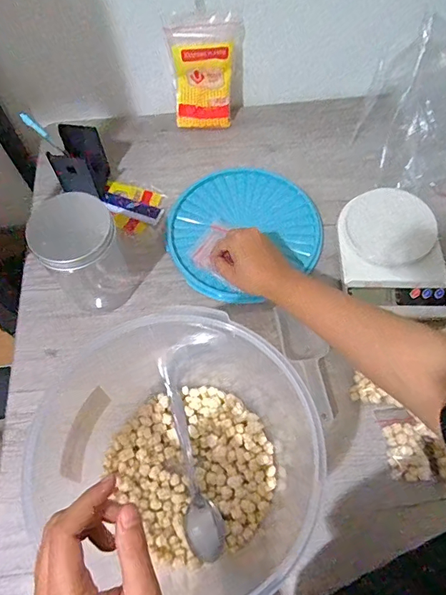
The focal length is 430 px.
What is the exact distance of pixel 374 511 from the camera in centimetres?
44.7

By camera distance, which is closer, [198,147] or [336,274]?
[336,274]

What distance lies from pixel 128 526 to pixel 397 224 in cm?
48.2

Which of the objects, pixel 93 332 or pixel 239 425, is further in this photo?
pixel 93 332

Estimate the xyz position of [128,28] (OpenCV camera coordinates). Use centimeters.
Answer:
(-13.2, -37.6, 60.3)

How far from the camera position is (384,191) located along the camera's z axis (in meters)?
0.580

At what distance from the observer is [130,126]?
0.704m

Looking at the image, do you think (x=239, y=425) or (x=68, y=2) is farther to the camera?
(x=68, y=2)

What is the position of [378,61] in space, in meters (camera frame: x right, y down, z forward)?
(0.233, -0.353, 0.646)

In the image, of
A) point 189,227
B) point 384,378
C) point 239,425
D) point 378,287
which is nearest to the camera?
point 384,378

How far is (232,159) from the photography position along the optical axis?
0.664 metres

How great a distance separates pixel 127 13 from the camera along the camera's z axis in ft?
1.927

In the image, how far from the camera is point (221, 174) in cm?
64.0

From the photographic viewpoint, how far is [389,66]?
0.647m

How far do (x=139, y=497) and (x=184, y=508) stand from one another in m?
0.048

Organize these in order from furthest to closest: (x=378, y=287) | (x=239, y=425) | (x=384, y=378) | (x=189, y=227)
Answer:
(x=189, y=227)
(x=378, y=287)
(x=239, y=425)
(x=384, y=378)

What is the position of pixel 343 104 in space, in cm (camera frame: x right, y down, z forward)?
(18.9, -30.3, 67.7)

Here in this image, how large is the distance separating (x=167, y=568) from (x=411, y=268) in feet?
1.416

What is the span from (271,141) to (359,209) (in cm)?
19.3

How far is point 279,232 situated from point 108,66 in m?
0.365

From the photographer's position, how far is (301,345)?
52.6 cm

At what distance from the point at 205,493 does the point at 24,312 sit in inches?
12.78

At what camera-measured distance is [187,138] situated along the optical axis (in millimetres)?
688
